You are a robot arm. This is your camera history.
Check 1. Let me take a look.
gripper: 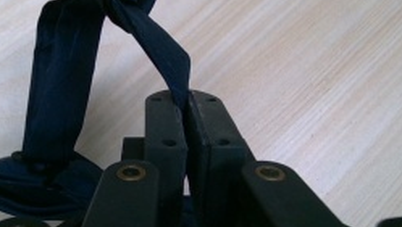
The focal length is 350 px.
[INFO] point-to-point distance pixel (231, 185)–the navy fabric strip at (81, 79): 8.4cm
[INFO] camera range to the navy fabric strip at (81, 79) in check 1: 14.0cm
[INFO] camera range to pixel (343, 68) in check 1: 21.9cm
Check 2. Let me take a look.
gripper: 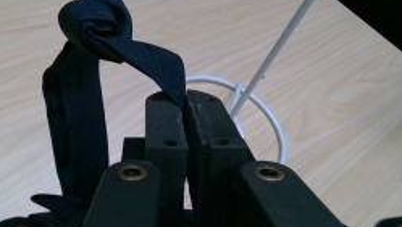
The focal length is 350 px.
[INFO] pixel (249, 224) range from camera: 7.6cm
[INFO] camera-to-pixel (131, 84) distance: 34.5cm
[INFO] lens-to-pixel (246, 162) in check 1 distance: 8.5cm
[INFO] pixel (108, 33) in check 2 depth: 11.6cm
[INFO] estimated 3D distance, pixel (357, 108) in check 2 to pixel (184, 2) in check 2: 25.0cm
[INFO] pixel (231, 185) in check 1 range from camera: 8.6cm
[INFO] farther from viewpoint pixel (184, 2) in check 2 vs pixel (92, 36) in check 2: pixel (184, 2) in check 2
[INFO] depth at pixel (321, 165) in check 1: 19.9cm
